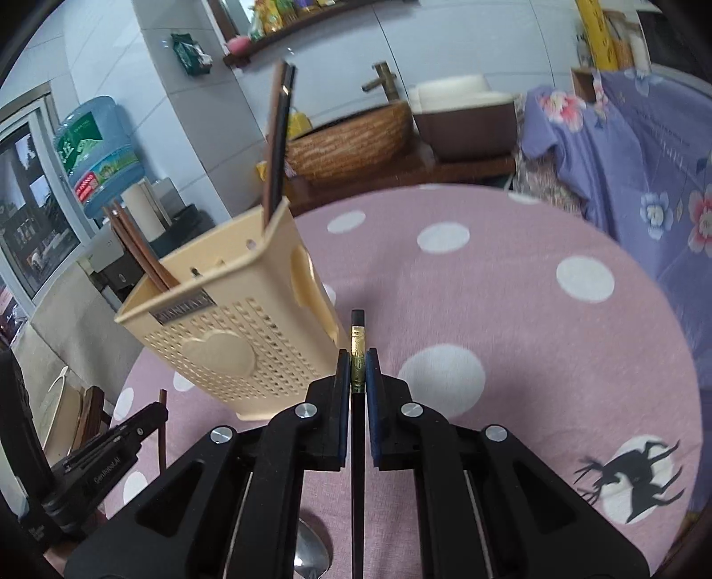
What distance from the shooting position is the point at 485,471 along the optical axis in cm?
5.7

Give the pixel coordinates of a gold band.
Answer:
(357, 339)

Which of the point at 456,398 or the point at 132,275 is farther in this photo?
the point at 132,275

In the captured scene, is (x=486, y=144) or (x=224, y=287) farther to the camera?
(x=486, y=144)

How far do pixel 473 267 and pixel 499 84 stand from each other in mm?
900

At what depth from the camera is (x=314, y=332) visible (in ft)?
0.521

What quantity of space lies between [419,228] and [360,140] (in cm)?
32.2

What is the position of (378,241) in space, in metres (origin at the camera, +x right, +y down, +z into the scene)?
(0.031, -0.065, 0.387)

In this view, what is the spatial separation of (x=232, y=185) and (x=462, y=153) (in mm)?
698

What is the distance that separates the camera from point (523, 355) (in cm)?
18.7

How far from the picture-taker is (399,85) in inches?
30.37

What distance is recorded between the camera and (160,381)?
12.53 inches

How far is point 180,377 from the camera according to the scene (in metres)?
0.311

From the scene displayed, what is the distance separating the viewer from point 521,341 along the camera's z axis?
197 millimetres

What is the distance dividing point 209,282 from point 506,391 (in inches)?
8.15

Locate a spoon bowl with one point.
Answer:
(312, 552)

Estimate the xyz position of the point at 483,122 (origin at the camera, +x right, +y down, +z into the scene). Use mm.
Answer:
(247, -323, 423)

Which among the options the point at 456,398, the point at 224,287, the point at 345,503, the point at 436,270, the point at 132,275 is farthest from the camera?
the point at 132,275

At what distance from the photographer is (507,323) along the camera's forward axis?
215mm
